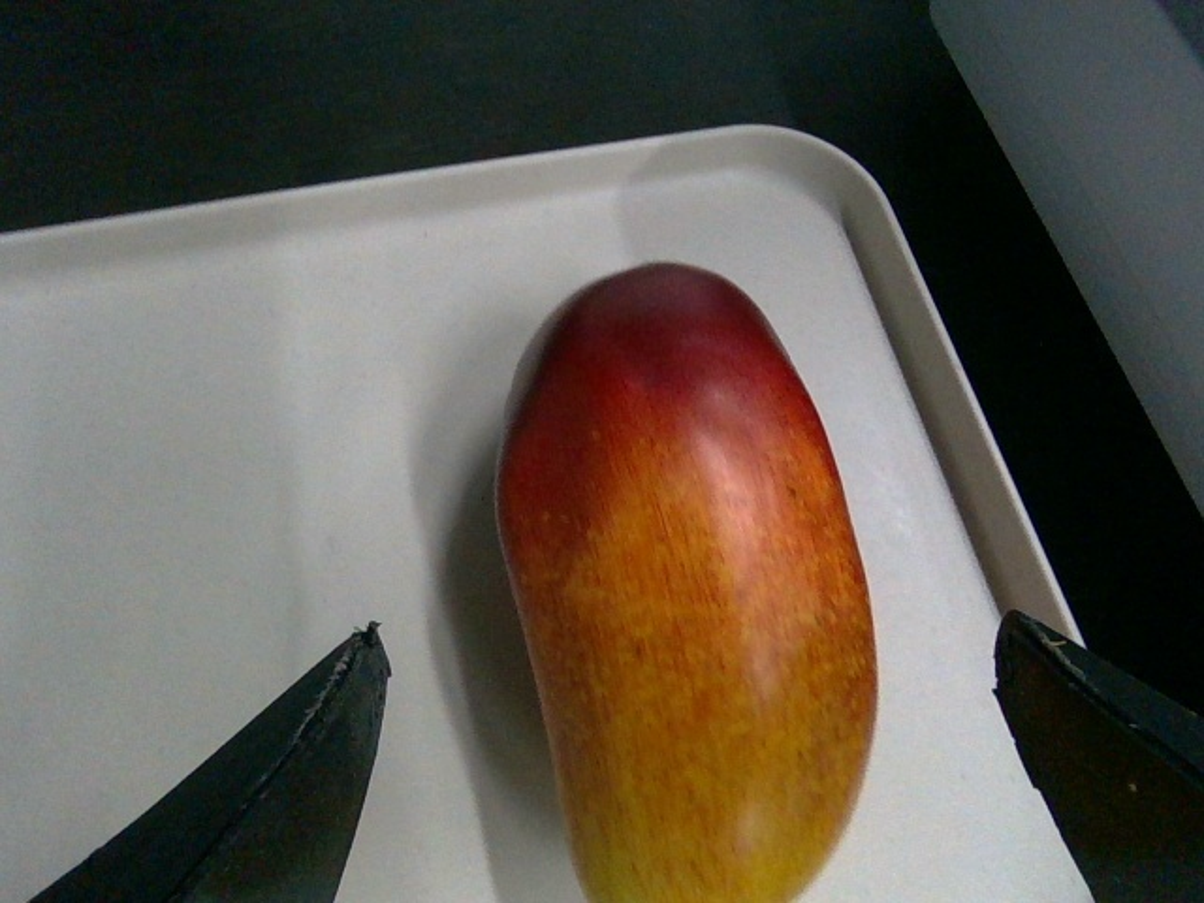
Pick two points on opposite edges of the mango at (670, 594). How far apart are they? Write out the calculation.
True span ≈ 5.4 cm
Endpoints: (523, 627), (856, 553)
Span in the image = √((856 − 523)² + (627 − 553)²) = 341 px
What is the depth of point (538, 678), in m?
0.12
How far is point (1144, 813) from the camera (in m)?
0.07
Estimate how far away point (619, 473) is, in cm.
11.5
